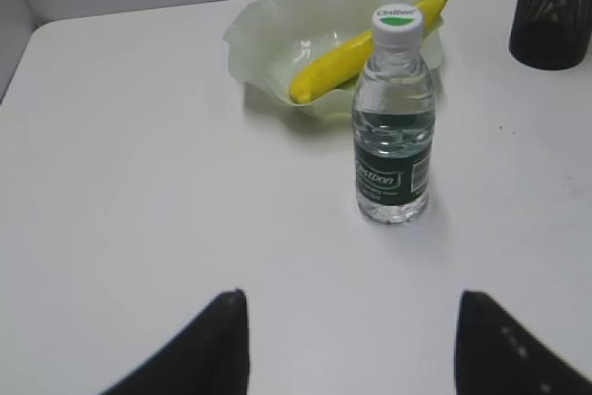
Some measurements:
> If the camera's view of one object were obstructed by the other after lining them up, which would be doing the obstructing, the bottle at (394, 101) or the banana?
the bottle
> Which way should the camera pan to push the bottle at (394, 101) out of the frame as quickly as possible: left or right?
left
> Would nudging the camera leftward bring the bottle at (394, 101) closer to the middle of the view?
no
